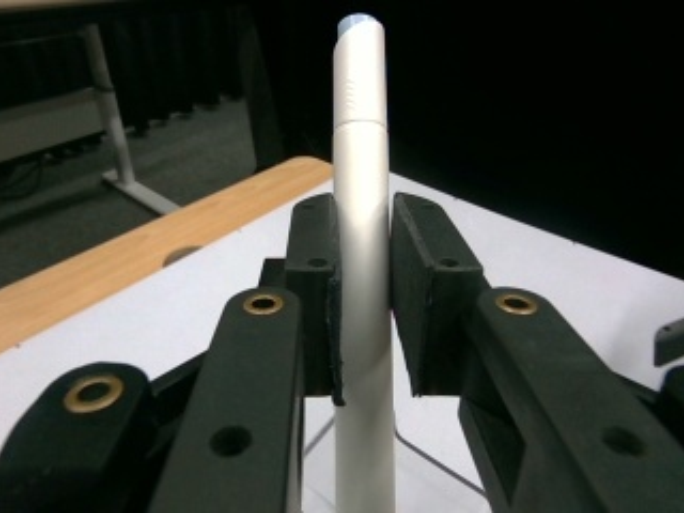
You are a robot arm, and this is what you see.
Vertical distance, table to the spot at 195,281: 0.0 inches
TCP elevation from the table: 7.1 inches
